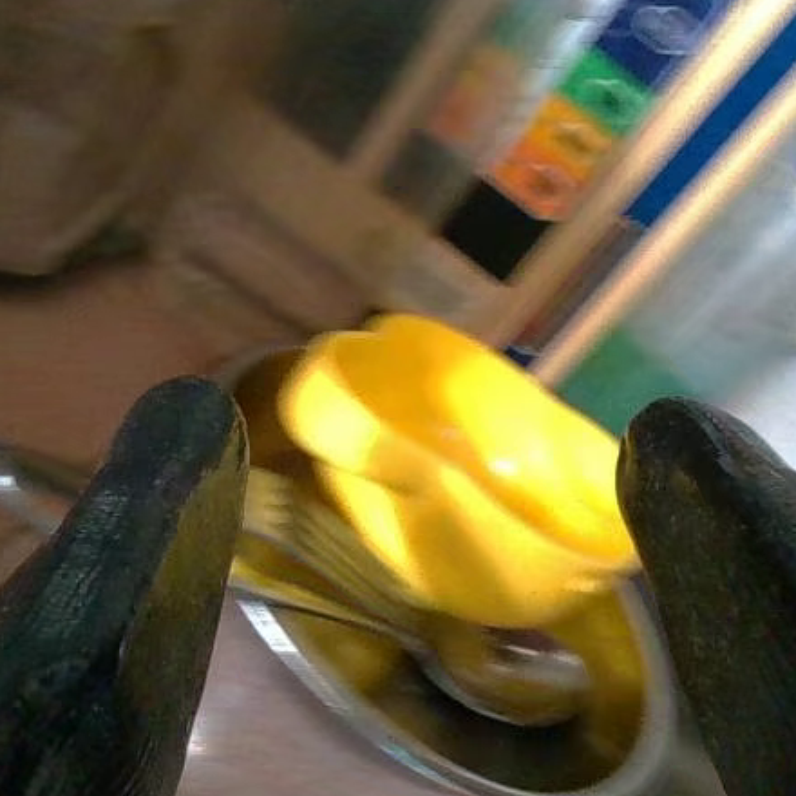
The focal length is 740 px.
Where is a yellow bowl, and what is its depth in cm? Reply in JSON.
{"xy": [465, 474], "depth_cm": 18.1}
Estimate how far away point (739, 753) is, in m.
0.070
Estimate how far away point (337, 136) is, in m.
0.282
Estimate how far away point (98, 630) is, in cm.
5.8
